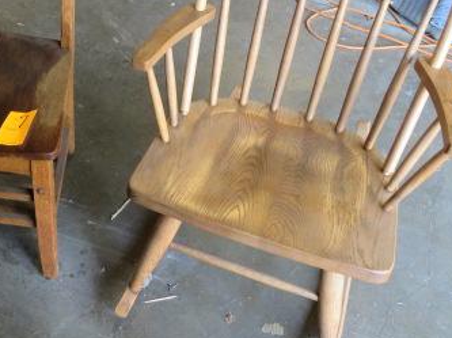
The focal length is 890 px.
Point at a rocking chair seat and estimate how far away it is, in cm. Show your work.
Location: (274, 186)
Edges: (152, 145), (394, 230)
Apparent span = sqrt((394 - 152)^2 + (230 - 145)^2) = 256 px
Actual span: about 43.7 cm
Depth = focal length * actual span / apparent span = 890 * 43.7 / 256 = 151.9 cm
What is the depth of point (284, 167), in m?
1.55
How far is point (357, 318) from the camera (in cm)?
172.6
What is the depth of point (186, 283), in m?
1.78
